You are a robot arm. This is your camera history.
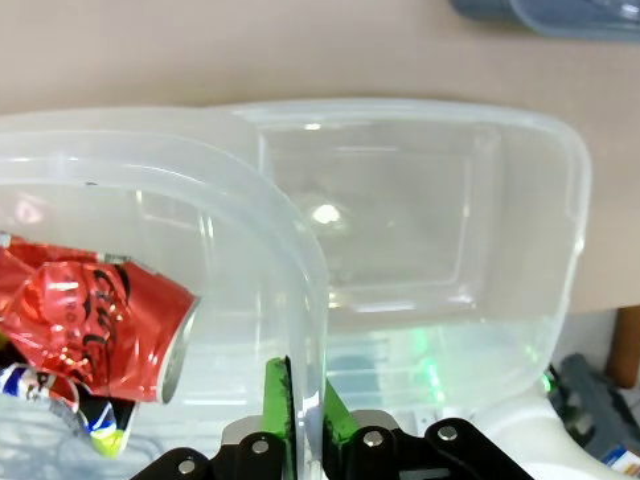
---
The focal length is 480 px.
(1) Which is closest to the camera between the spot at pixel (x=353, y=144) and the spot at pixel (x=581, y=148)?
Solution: the spot at pixel (x=581, y=148)
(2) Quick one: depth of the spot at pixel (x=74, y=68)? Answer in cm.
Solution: 30.8 centimeters
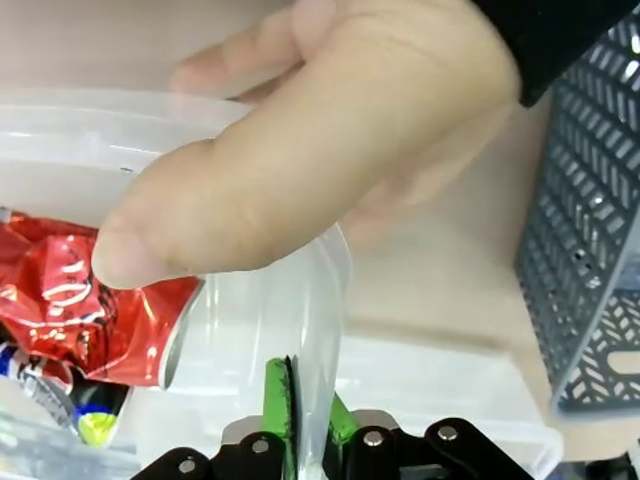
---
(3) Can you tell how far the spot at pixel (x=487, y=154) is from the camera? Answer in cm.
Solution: 29.1 centimeters
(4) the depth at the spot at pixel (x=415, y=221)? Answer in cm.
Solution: 31.8 centimeters
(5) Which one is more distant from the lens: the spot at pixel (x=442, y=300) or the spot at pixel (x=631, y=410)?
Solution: the spot at pixel (x=442, y=300)
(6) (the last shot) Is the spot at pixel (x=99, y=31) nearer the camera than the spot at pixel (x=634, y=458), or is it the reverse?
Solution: the spot at pixel (x=99, y=31)
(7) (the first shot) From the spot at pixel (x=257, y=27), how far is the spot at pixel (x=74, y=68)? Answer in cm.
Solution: 13.8 centimeters
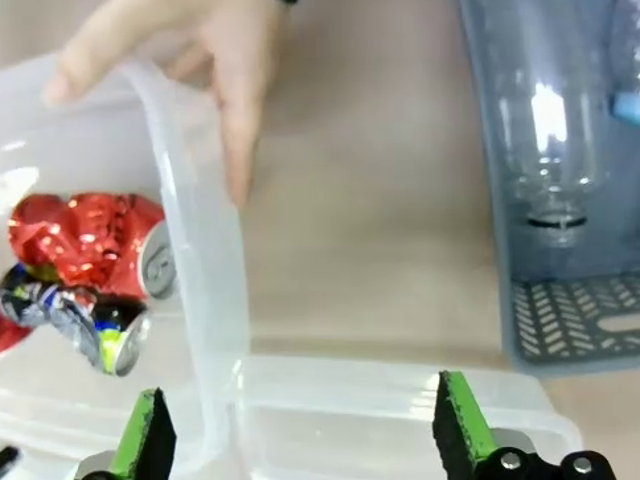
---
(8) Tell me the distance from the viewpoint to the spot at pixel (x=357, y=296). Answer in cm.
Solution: 38.4 centimeters
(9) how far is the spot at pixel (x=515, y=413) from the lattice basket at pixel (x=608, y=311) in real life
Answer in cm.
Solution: 9.4 centimeters
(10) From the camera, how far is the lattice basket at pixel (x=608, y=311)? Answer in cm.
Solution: 28.0 centimeters
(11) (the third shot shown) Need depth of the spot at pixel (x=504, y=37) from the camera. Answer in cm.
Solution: 30.9 centimeters
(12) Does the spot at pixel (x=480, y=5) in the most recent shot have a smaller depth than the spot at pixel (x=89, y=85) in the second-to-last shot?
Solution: no
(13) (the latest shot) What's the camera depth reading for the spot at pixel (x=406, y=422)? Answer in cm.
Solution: 40.4 centimeters
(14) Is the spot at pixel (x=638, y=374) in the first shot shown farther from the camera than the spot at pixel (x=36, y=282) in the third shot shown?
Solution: yes
